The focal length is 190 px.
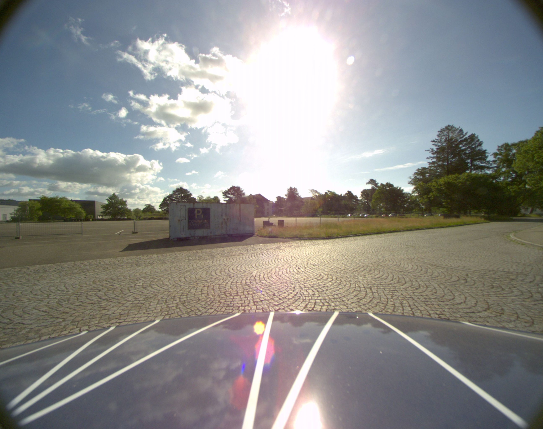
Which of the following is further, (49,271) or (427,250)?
(427,250)

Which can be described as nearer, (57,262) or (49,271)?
(49,271)

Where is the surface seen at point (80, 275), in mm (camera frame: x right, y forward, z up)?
(-5905, 5852, -1796)

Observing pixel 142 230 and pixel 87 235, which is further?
pixel 142 230

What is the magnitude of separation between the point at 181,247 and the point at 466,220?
41548 mm

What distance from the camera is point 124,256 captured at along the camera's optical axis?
337 inches

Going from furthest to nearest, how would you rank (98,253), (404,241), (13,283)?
(404,241), (98,253), (13,283)

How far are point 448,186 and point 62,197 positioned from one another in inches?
5156

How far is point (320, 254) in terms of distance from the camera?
836 cm

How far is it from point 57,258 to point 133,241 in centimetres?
502

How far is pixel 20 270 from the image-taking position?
6.60 meters

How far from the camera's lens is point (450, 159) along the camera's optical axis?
61079 millimetres

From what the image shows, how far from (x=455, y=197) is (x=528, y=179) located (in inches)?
420

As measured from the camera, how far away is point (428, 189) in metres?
51.5

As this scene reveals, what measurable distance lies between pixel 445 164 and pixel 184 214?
7884 cm

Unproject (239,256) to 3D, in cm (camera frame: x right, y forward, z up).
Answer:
(-140, 814, -171)

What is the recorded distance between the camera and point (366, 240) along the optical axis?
43.7ft

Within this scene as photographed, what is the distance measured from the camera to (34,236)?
16426 mm

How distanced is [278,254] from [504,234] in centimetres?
2092

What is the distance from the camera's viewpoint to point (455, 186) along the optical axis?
150 ft

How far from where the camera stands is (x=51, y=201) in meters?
75.0

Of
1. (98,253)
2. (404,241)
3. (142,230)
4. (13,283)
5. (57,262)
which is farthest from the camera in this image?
(142,230)

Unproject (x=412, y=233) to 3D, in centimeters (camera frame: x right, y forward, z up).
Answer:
(1361, 1853, -158)
